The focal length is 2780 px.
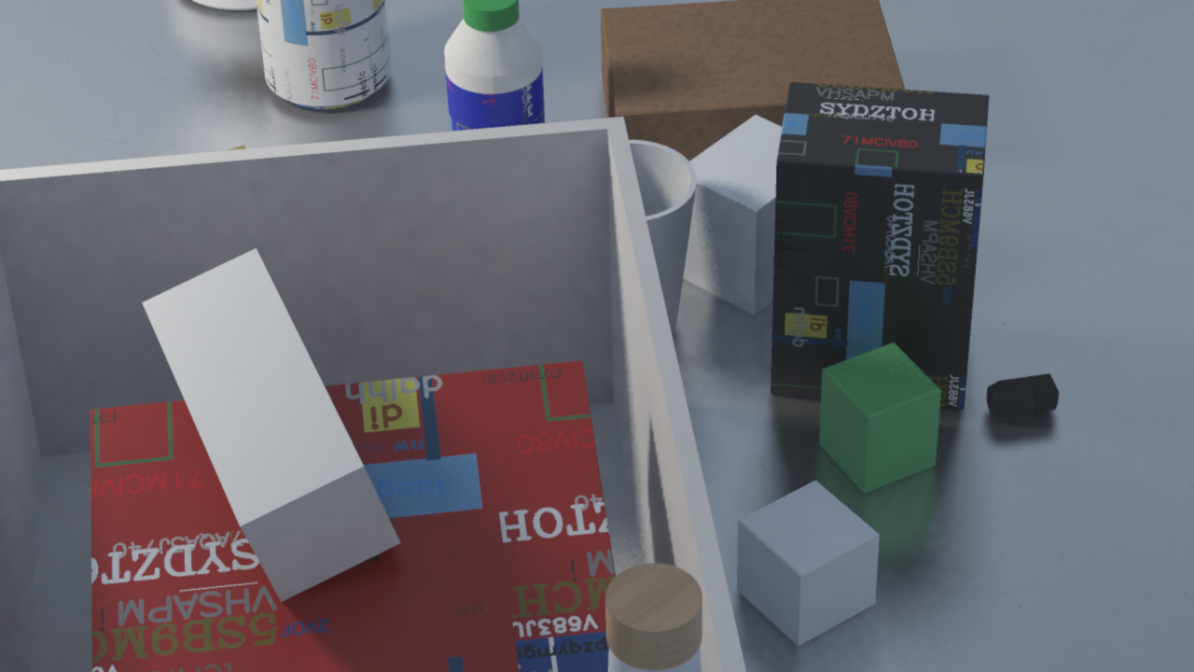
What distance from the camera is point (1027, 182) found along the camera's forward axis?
1.525m

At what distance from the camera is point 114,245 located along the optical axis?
4.223ft

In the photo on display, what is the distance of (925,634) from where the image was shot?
49.65 inches

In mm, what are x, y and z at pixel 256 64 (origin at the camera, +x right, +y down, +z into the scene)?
(-200, -159, 1630)

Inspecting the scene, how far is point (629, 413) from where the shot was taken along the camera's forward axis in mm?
1302

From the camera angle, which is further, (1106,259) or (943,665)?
(1106,259)

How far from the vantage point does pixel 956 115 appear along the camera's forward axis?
4.343 feet

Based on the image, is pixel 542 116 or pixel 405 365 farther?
pixel 542 116

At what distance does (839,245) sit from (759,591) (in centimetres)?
17.5

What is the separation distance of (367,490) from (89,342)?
27.3 cm

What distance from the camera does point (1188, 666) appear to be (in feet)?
4.075

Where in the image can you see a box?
[876, 231]

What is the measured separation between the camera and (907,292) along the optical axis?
133.7 cm

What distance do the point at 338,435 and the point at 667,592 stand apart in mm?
279

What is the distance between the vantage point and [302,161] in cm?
127.0

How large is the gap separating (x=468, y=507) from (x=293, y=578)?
0.082 metres

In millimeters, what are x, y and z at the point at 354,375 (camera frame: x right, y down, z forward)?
(-118, 19, 1354)

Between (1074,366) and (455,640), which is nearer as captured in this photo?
(455,640)
